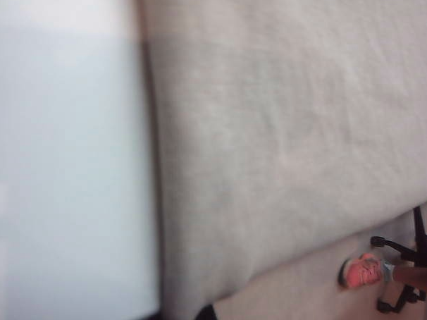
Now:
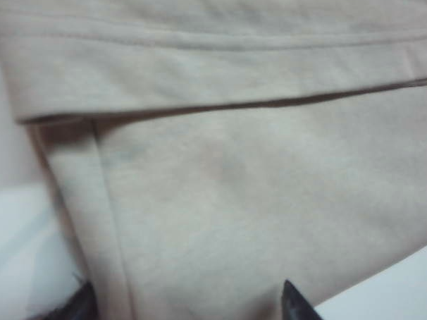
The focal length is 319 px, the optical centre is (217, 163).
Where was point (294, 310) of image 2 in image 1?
on the gripper
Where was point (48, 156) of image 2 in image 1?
moved
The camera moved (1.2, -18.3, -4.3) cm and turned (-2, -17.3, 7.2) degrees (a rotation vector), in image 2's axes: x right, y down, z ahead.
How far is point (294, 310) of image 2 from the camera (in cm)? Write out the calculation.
Same point in image 1: it moves with the camera, so can't triangulate
Depth by eye ≈ 8.4 cm
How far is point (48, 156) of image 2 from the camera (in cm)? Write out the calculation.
Same point in image 1: it moved, so can't triangulate
Depth by eye ≈ 10.2 cm
